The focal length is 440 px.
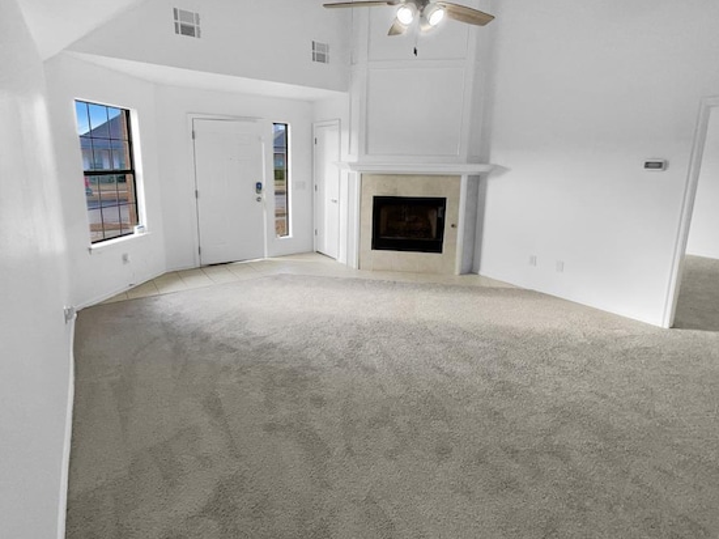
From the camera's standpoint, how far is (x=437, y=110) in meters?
5.50

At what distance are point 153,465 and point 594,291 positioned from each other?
4.44 m

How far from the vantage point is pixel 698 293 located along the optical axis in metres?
5.30

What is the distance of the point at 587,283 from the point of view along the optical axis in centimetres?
482

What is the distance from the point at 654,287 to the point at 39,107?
17.8ft

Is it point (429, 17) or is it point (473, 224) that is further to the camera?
point (473, 224)

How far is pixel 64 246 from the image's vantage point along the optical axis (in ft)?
12.9

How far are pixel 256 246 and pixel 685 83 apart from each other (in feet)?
17.4

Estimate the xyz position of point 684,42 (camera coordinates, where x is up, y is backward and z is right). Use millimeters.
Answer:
(1957, -3769, 2800)

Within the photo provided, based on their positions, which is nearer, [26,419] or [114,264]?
[26,419]

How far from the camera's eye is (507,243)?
561 cm

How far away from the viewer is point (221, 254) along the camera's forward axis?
6210 millimetres

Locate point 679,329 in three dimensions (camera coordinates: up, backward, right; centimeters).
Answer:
(-56, -422, 304)

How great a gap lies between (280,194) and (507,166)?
248 inches

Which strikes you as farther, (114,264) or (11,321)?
(114,264)

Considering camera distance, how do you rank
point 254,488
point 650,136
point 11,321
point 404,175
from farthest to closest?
point 404,175 → point 650,136 → point 254,488 → point 11,321

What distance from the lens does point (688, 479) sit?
2.30 meters

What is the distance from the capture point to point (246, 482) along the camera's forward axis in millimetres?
2205

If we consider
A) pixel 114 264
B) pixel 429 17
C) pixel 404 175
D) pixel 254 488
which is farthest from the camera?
pixel 404 175

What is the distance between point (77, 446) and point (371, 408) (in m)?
1.68

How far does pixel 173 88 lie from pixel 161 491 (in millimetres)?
4768

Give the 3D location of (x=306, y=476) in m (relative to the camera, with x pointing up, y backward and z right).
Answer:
(-1.05, -2.25, -0.27)

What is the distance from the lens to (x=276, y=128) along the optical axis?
6457 mm
